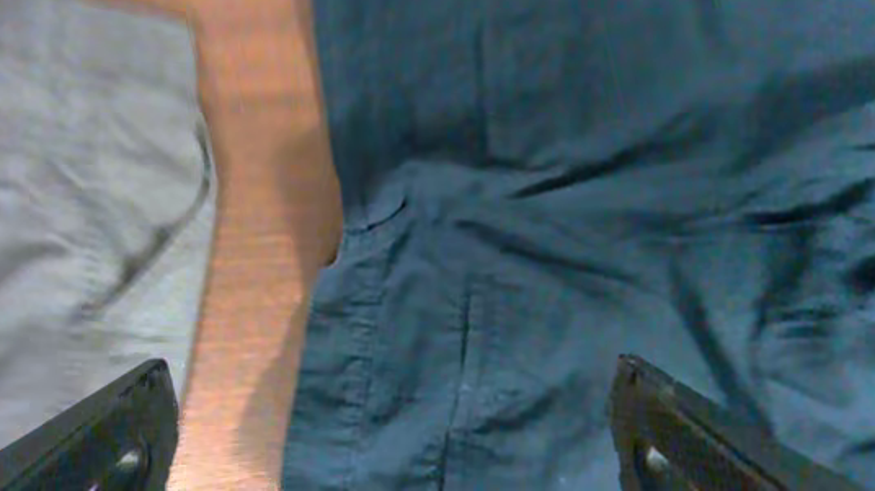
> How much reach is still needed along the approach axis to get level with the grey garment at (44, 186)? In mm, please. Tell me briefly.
Estimated 192 mm.
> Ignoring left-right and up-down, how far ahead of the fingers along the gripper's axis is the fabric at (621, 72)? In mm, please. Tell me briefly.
269 mm ahead.
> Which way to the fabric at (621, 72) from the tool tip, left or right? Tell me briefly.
Right!
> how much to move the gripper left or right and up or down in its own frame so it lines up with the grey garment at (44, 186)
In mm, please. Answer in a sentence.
You'd move 194 mm to the left and 50 mm down.
